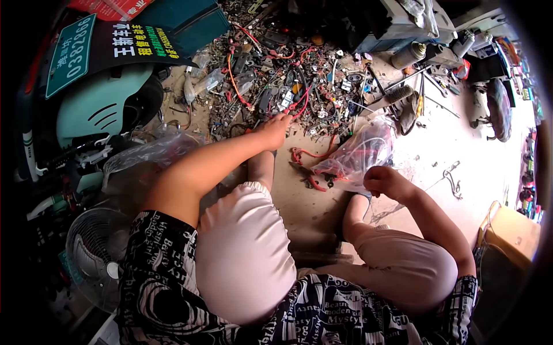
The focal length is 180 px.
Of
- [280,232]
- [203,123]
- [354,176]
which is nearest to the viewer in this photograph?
[280,232]

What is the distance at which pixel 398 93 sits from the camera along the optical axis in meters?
0.46

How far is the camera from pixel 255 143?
1.189ft

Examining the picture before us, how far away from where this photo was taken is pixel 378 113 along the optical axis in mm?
518

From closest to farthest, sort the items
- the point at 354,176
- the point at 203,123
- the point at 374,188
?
the point at 374,188 → the point at 354,176 → the point at 203,123

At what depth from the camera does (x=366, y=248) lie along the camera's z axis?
33.5 cm

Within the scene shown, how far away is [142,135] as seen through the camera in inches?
16.67

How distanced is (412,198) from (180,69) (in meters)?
0.80

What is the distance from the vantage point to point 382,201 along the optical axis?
576 millimetres

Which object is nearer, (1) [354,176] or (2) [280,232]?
(2) [280,232]

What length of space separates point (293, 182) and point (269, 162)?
4.58 inches

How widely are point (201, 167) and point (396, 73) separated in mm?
688

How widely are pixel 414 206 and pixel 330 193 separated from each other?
315 mm

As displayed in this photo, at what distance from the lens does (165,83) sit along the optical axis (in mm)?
534

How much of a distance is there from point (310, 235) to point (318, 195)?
0.507ft

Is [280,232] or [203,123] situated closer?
[280,232]

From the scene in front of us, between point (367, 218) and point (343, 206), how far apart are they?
11.8 centimetres

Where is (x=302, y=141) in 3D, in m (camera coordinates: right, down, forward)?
(0.075, -0.077, 0.552)

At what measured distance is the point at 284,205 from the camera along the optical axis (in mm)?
598

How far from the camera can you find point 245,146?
0.34 meters

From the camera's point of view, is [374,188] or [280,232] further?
[374,188]

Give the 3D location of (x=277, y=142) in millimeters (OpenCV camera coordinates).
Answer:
(-3, -55, 415)

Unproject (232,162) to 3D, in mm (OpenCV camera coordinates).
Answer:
(-82, -6, 312)
